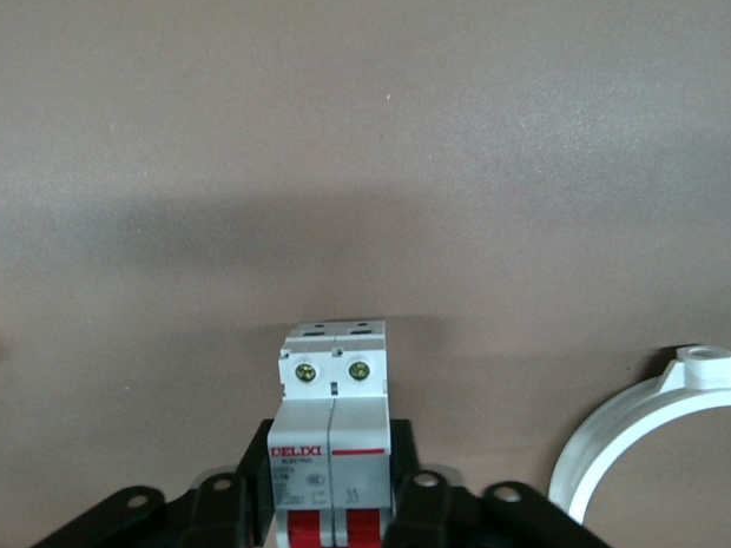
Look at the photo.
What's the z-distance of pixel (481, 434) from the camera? It's 195 mm away.
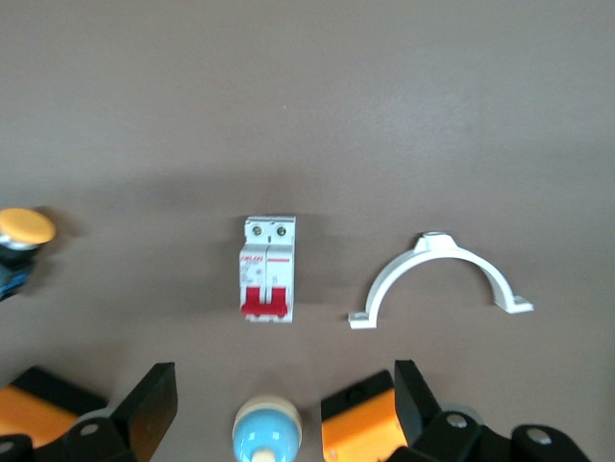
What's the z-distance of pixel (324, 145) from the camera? It's 302 mm away.
